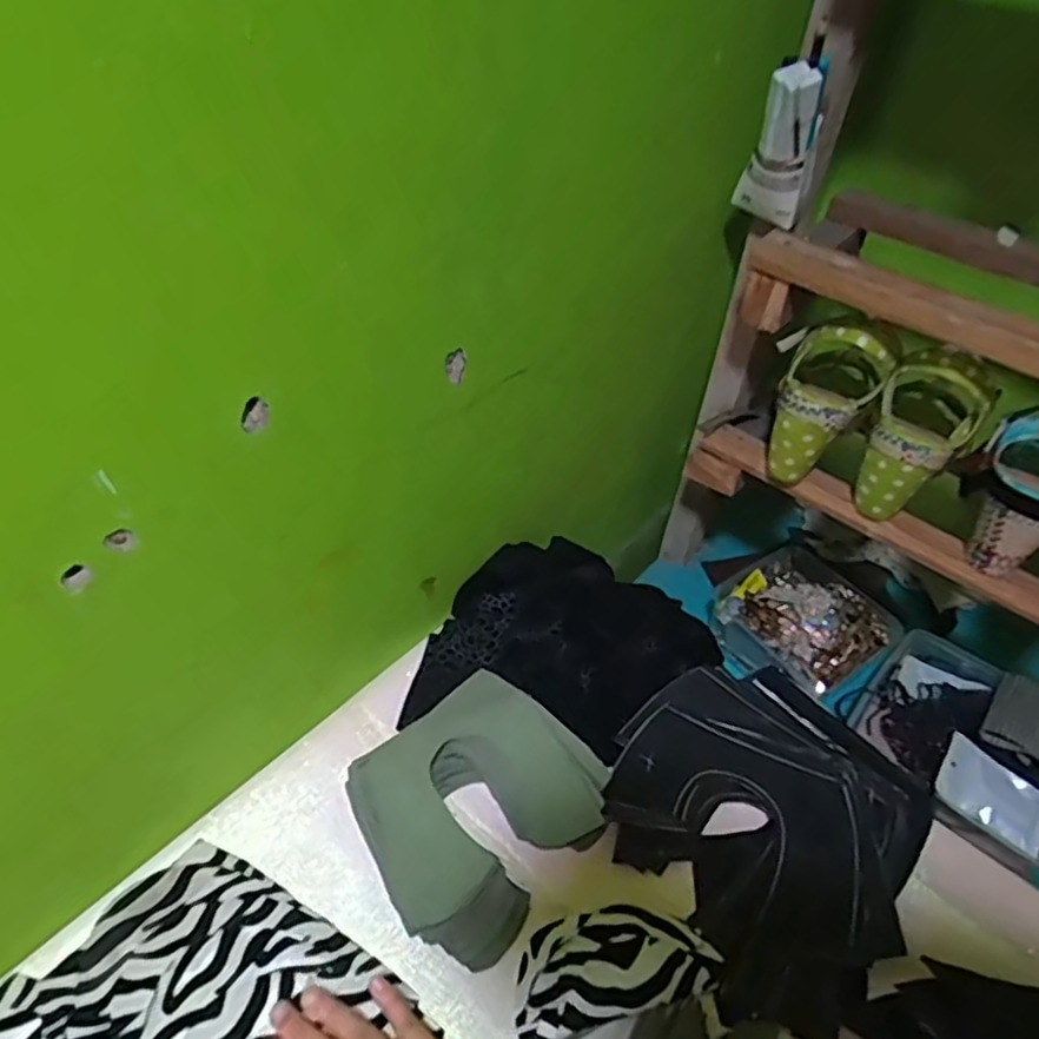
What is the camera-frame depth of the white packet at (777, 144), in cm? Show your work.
Opposite edges: (811, 63), (760, 219)
Actual size parallel to the image plane ≈ 12.8 cm
Size in pixels = sqrt((811 - 760)^2 + (219 - 63)^2) = 164 px
Focal length ≈ 730 px
Distance = focal length * actual size / size in pixels = 730 * 12.8 / 164 = 57.0 cm
